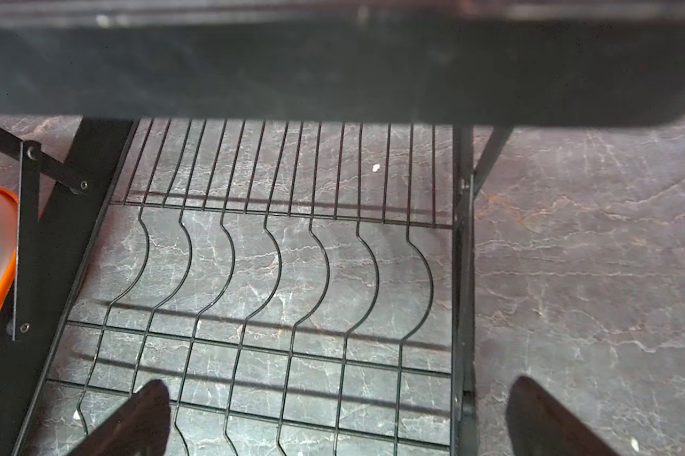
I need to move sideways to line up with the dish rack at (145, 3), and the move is 2 cm to the left.
